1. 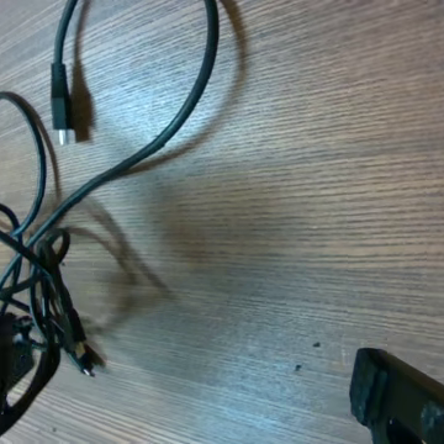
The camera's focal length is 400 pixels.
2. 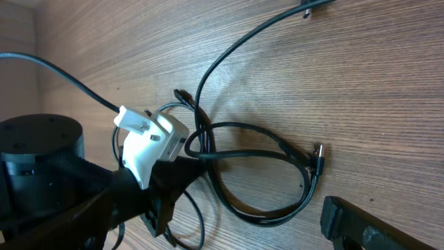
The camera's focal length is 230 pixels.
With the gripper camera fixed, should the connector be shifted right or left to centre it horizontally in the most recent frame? left
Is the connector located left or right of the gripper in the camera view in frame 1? left
